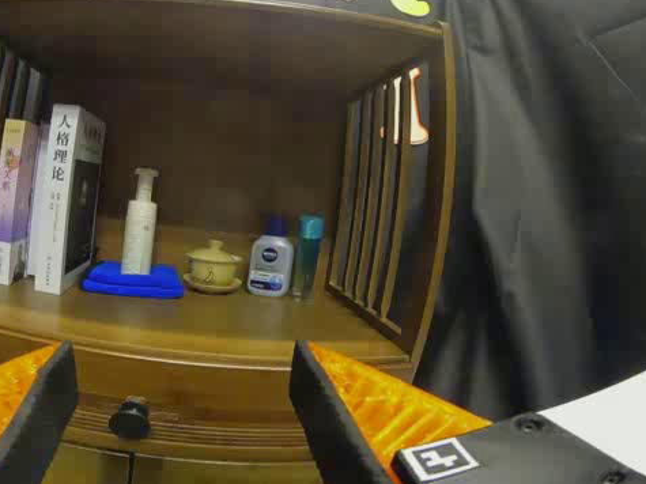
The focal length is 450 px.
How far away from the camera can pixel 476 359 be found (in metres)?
1.137

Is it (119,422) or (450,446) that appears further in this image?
(119,422)

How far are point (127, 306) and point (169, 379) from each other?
16.6 centimetres

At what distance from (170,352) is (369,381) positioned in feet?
0.975

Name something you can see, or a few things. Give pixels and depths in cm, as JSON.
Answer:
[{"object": "closed drawer", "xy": [143, 379], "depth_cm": 36.1}, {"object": "countertop", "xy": [184, 318], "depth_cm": 48.7}]

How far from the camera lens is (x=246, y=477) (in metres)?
0.387

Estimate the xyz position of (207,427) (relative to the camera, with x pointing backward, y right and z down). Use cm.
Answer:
(-37.9, -9.4, 20.5)

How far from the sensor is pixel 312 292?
709 millimetres

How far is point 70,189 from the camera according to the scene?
0.463 m

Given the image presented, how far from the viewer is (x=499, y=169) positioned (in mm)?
1197

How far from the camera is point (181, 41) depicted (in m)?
0.466

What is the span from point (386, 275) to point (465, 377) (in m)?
0.789

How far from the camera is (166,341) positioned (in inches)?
15.89

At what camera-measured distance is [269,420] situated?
0.397m

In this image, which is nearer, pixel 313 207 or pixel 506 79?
pixel 313 207

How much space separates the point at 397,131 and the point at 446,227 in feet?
0.619

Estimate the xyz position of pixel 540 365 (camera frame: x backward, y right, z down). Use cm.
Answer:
(-100.4, 57.8, 37.3)

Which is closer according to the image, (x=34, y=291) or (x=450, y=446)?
(x=450, y=446)
